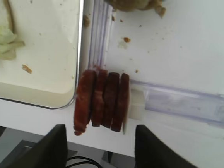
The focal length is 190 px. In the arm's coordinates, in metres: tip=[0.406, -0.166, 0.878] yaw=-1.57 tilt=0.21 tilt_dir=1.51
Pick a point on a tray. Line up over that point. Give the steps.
Tray: at (46, 82)
Going straight down, the gripper lands at: (114, 100)
Offset right in the image ≈ -0.094 m
Offset up in the image ≈ -0.008 m (as if seen from straight overhead; perspective puts the point's pixel above the landing spot)
Image right, in the arm's axes = (cos(yaw), sin(yaw)) = (cos(-1.57), sin(-1.57)) = (0.001, -1.000)
Image up, in the arm's axes = (-sin(yaw), cos(yaw)) = (1.000, 0.001)
Move = offset right · image right + offset up · image up = -0.094 · (0.001, -1.000) + (-0.008) · (1.000, 0.001) = (-0.008, 0.094) m
Goal = tip + move = (0.406, -0.166) + (-0.008, 0.094) = (0.398, -0.072) m
Length of the move = √((-0.008)² + 0.094²) = 0.094 m
Lined up before moving (within 0.02 m)? 0.094 ≥ 0.02, so no
